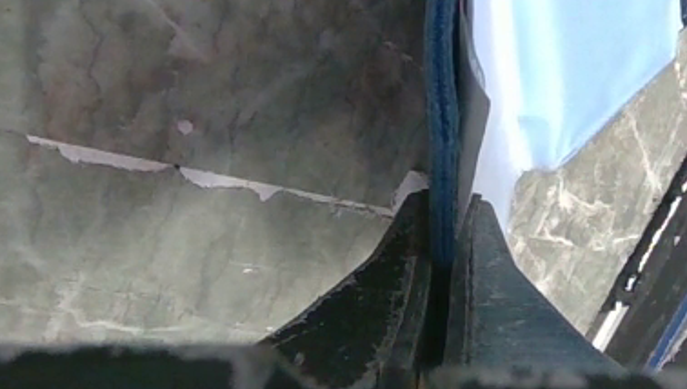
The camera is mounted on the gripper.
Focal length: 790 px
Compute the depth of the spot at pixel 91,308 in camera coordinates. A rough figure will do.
Maybe 16 cm.

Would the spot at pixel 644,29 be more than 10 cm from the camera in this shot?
Yes

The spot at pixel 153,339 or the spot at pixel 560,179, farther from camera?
The spot at pixel 560,179 is farther.

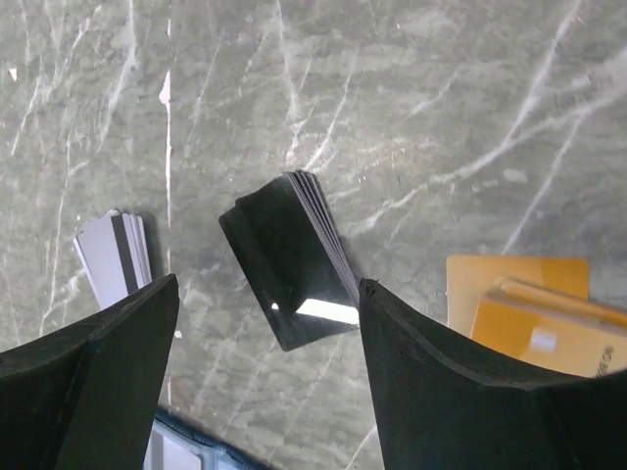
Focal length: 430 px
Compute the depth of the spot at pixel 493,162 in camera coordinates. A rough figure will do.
Maybe 19 cm.

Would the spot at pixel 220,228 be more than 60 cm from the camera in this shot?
No

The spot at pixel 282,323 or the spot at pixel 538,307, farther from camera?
The spot at pixel 282,323 is farther.

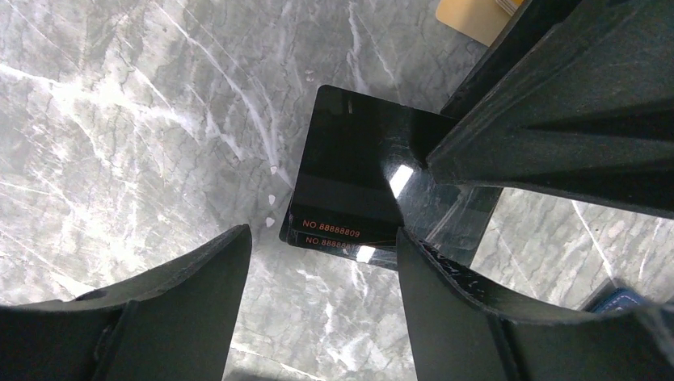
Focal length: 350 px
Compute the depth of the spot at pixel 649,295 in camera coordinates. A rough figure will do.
Maybe 19 cm.

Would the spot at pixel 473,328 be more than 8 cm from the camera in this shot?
No

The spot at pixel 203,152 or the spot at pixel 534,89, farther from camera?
The spot at pixel 203,152 is farther.

